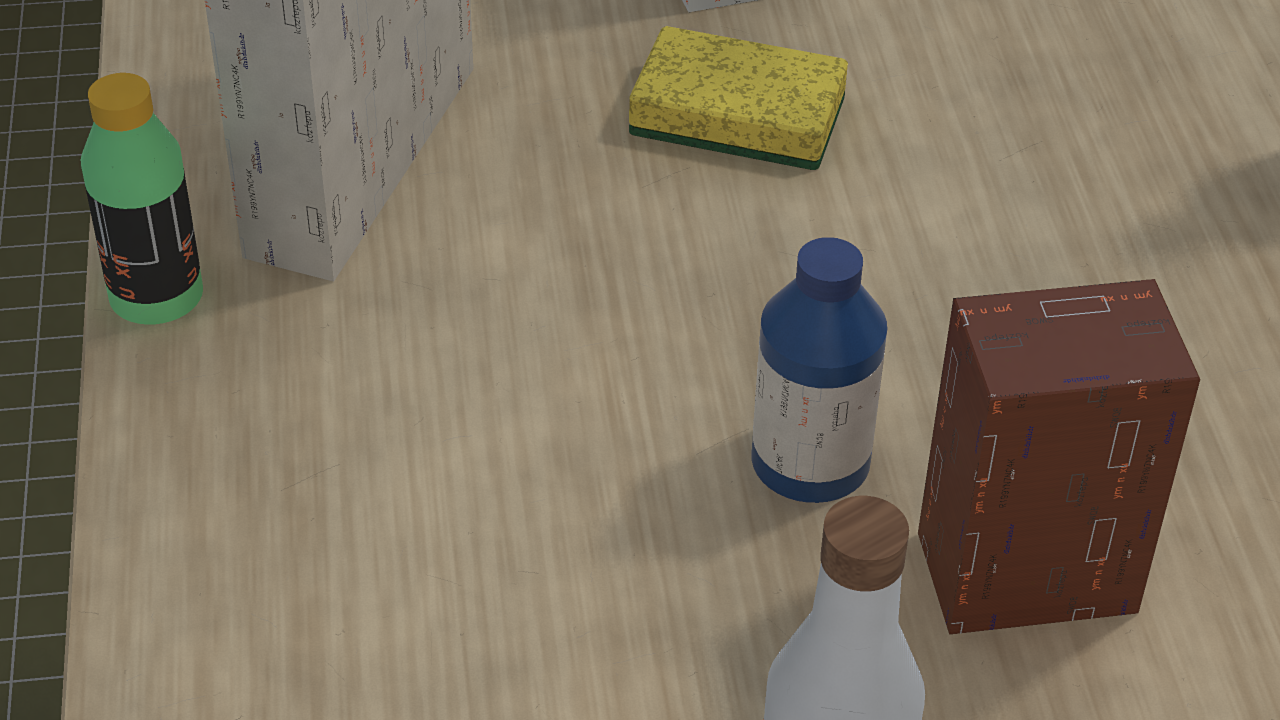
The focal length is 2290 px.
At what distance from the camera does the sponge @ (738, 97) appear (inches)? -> approx. 51.2in
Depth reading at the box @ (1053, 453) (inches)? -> approx. 38.7in
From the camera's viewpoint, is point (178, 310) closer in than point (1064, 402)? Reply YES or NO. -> NO
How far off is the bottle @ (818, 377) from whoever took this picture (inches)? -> approx. 41.7in
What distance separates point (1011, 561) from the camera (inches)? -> approx. 40.6in
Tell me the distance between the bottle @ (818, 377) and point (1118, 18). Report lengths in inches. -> approx. 18.1in
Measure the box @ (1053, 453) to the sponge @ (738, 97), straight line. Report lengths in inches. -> approx. 15.3in
